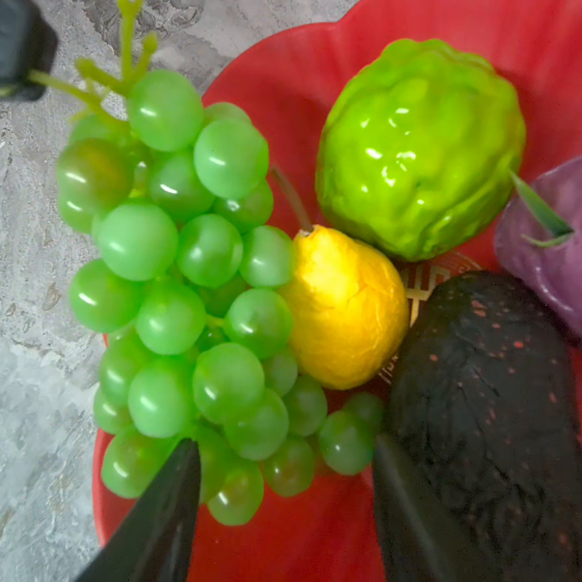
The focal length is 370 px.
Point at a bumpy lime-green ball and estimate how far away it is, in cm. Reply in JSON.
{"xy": [425, 126], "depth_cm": 10.4}
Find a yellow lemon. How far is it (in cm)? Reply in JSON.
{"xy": [345, 292], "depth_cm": 11.2}
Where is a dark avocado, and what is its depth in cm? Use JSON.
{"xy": [483, 421], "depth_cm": 9.2}
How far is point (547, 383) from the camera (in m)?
0.093
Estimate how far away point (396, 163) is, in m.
0.107
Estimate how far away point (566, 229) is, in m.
0.099
